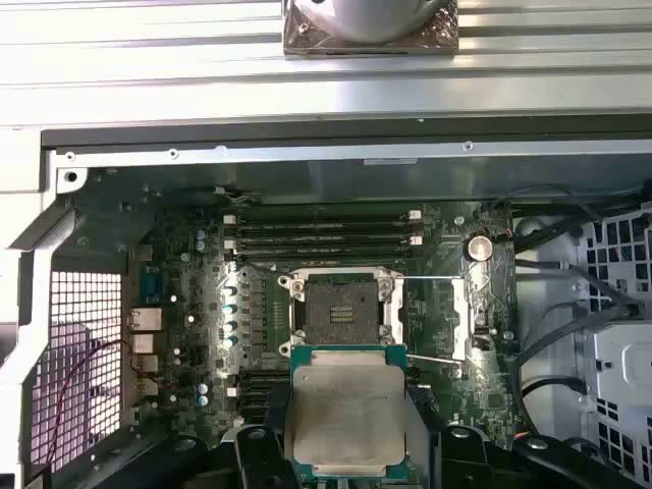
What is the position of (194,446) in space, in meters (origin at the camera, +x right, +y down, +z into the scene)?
(-0.032, 0.049, 0.100)

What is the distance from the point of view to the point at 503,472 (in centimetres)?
9.7

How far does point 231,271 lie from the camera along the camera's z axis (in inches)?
13.09

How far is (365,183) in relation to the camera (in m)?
0.283

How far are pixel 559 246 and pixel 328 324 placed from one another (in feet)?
0.694

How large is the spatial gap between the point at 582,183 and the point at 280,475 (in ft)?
0.970

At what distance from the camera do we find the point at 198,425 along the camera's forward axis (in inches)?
12.80

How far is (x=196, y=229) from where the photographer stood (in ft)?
1.108

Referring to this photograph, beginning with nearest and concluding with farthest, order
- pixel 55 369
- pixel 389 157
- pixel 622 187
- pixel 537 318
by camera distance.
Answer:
pixel 389 157 < pixel 55 369 < pixel 622 187 < pixel 537 318

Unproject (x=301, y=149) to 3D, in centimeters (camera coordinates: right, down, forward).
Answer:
(-1.1, -4.7, 18.9)

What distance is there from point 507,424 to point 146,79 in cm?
43.5

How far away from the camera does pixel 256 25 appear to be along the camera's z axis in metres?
0.377

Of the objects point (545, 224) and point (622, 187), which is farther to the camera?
point (545, 224)

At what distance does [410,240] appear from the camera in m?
0.320

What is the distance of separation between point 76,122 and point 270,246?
217mm

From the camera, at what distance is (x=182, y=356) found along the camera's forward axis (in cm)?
32.6

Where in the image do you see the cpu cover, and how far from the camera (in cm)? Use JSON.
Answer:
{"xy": [432, 315], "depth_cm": 32.9}

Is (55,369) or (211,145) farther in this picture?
(55,369)
